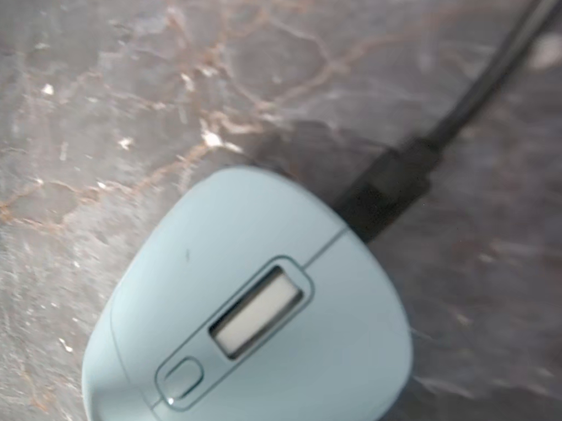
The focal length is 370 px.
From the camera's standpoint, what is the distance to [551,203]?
8.0cm

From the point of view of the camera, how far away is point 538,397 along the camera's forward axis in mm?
86

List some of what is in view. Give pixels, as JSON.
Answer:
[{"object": "pale blue plastic mouse", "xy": [247, 337]}]

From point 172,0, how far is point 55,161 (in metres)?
0.073

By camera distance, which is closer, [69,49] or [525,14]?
[525,14]

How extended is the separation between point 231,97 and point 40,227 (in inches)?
4.14

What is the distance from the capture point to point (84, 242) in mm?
131

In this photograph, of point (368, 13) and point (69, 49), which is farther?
point (69, 49)

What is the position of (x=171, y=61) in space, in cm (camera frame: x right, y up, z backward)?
(-3.1, 3.9, -10.3)

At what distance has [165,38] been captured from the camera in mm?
102

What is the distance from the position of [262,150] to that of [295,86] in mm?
16

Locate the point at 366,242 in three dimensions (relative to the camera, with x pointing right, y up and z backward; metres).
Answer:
(0.018, -0.007, -0.090)

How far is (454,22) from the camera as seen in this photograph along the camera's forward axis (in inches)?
3.15

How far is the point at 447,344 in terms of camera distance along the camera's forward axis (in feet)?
0.296

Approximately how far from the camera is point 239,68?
0.315 ft

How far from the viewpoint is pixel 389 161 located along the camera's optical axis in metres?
0.086

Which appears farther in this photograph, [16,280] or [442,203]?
[16,280]

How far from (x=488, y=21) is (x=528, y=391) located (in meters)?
0.066
